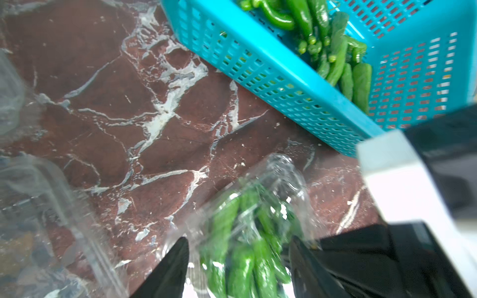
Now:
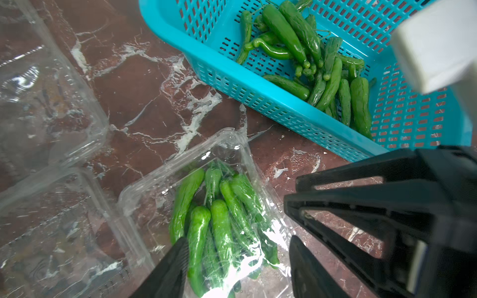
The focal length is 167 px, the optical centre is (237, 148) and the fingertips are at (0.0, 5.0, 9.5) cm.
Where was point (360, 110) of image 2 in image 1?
[361, 100]
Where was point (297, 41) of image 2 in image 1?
[305, 7]
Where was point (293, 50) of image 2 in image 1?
[298, 18]
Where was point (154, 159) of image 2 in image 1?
[114, 148]
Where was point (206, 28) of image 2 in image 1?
out of view
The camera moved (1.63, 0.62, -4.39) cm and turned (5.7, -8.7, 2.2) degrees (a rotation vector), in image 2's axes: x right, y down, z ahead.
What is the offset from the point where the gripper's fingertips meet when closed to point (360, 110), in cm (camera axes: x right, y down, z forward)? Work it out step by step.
Same point in image 1: (361, 100)
Lens distortion: small
Corrected for the turn = (361, 100) rotated by (-5.7, 8.7, -2.2) degrees = (399, 107)
Shift in x = 399 - 360 = 39 px
Pixels from centre = 399 - 237 = 162 px
Depth = (focal length × move right - pixels from centre × move ahead) / shift = (167 × 1.63 - 162 × (-4.39)) / 39 = (272.21 - (-711.18)) / 39 = 983.39 / 39 = 25.2 cm
Right of the camera ≈ 18.5 cm
Down from the camera ≈ -5.3 cm
From the fingertips = (right, down, depth) - fingertips = (18.5, -5.3, 25.2) - (0.0, 5.0, 9.5) = (18.5, -10.3, 15.7) cm
Between the fingers? no
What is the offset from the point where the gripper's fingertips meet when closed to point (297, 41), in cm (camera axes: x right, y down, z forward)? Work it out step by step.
Same point in image 1: (305, 7)
Lens distortion: small
Corrected for the turn = (305, 7) rotated by (-5.7, 8.7, -2.2) degrees = (325, 22)
Shift in x = 325 - 297 = 28 px
Pixels from centre = 325 - 237 = 88 px
Depth = (focal length × move right - pixels from centre × move ahead) / shift = (167 × 1.63 - 88 × (-4.39)) / 28 = (272.21 - (-386.32)) / 28 = 658.53 / 28 = 23.5 cm
Right of the camera ≈ 8.4 cm
Down from the camera ≈ -14.0 cm
From the fingertips = (right, down, depth) - fingertips = (8.4, -14.0, 23.5) - (0.0, 5.0, 9.5) = (8.4, -19.0, 14.0) cm
Between the fingers? no
